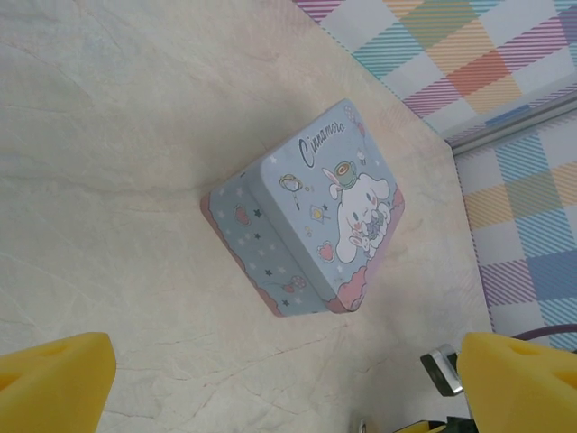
**Need to know the nearer one: the spot at pixel (38, 153) or the spot at pixel (542, 142).**
the spot at pixel (38, 153)

**At what distance from the camera does the tin near (315, 216) appear? Roughly is fine.**
approx. 10 inches

**Need the closer of the spot at pixel (550, 154) and the spot at pixel (358, 32) to the camera.**
the spot at pixel (358, 32)

**Is the spot at pixel (54, 119) nearer to the point the photo was taken from than the spot at pixel (297, 295)?**
yes

**Let me check the distance from the spot at pixel (355, 100) to the tin near (315, 216). Roughly is fine.**
approx. 13 inches

**What distance separates the spot at pixel (38, 153) from the spot at pixel (54, 119)? Roughly is fine.**
approx. 1 inch

**I'd like the distance from the camera to the spot at pixel (355, 100). Roughly is fine.**
approx. 21 inches

